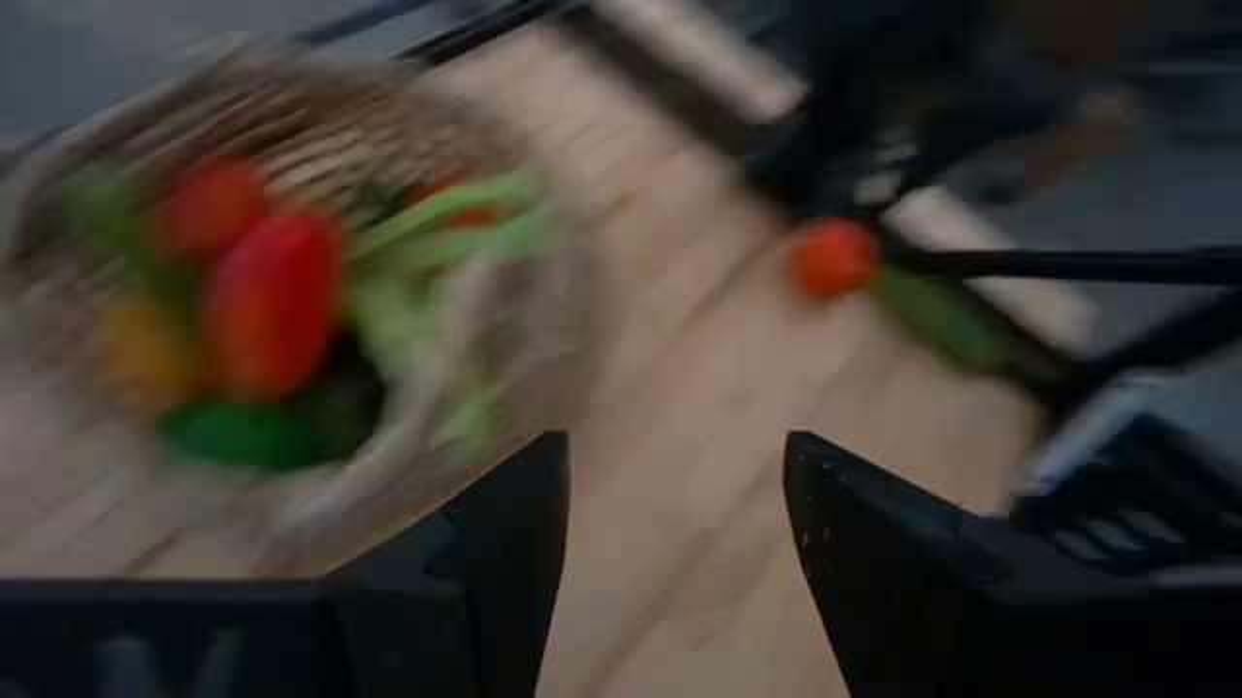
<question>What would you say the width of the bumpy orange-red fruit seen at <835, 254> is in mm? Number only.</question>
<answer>83</answer>
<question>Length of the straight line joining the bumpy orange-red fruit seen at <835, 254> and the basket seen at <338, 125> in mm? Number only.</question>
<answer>445</answer>
